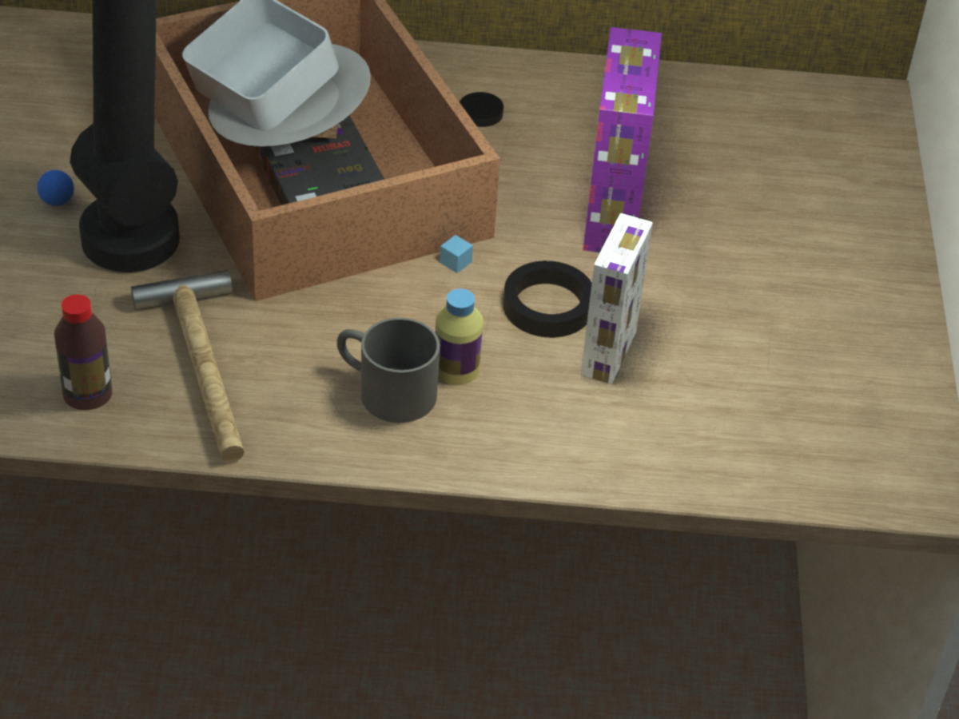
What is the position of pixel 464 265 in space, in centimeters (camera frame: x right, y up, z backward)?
(-1.7, 10.9, -224.0)

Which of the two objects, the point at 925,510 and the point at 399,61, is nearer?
the point at 925,510

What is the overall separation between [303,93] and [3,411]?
0.539 metres

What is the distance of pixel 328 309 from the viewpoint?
2.181 m

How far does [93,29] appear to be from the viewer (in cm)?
203.4

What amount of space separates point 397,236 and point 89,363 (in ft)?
1.322

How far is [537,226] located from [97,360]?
22.64 inches

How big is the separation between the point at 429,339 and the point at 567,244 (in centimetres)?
29.3

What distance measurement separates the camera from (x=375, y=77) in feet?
8.151

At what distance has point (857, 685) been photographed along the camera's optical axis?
2560mm

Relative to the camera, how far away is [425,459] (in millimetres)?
2025

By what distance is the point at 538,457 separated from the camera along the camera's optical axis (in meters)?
2.036

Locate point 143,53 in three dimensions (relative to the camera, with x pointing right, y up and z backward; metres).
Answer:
(-0.356, 0.325, -2.039)

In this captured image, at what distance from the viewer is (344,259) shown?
7.217 ft

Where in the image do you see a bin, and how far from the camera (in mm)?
(260, 61), 2354 mm

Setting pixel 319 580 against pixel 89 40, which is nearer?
pixel 89 40

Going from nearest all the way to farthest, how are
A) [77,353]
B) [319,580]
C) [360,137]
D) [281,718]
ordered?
1. [77,353]
2. [360,137]
3. [281,718]
4. [319,580]

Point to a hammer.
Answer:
[199,346]

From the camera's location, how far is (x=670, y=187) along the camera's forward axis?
2.368m
